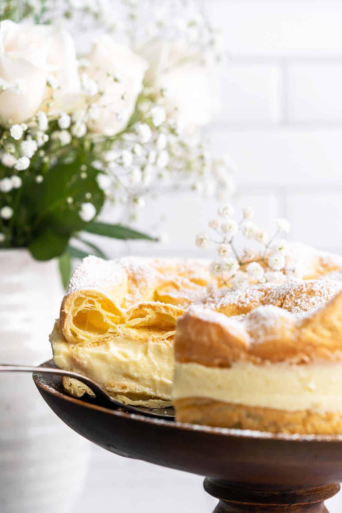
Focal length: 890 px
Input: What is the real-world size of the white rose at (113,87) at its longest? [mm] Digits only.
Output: 63
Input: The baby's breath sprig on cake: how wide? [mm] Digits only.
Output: 60
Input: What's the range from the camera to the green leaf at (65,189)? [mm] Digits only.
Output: 625
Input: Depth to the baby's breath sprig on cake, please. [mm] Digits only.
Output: 537
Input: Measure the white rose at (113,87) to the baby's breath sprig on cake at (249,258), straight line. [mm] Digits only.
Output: 158
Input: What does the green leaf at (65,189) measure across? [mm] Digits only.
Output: 45
